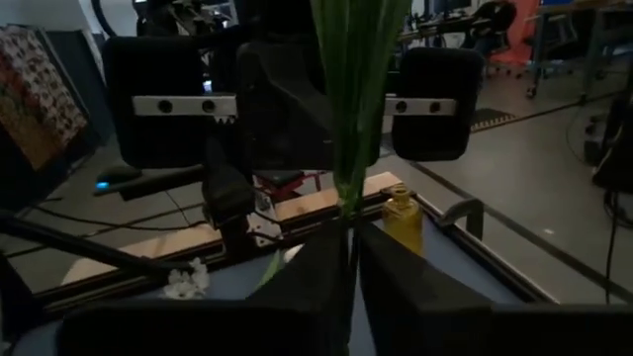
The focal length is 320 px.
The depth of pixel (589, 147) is 2.36 metres.
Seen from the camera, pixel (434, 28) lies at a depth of 4.16 metres.
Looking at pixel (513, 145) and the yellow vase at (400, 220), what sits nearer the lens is the yellow vase at (400, 220).
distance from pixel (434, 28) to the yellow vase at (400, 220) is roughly 4.41 metres
